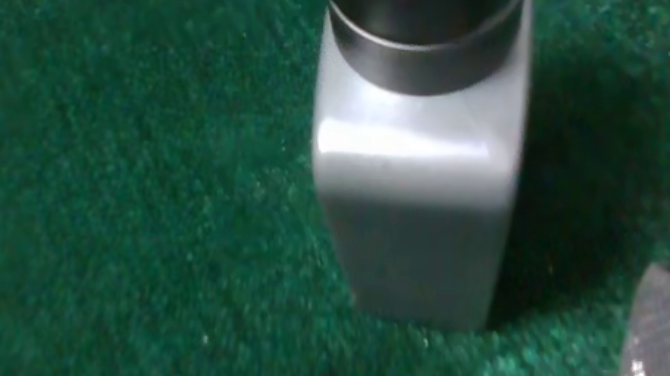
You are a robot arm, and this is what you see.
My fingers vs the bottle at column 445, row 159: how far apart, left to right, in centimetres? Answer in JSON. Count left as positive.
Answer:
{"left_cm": -3.8}
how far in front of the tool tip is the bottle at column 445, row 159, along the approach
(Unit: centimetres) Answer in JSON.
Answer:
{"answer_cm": 5.0}
